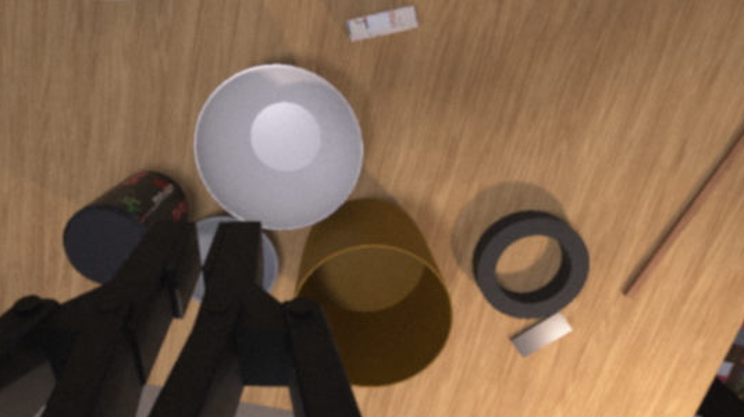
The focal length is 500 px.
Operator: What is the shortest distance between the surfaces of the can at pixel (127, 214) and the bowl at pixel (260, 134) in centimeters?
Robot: 5
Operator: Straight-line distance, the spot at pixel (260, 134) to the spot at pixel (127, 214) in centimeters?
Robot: 15
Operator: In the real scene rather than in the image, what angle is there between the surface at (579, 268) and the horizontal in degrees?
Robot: 1
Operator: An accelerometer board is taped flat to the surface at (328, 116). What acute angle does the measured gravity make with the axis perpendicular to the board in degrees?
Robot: 48
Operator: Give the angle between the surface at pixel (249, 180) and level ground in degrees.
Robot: 49
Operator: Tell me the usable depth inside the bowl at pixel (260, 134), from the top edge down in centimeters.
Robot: 6
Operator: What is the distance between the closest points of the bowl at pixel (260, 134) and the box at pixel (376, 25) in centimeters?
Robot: 4
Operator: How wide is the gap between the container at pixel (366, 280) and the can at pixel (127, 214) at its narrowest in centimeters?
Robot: 12
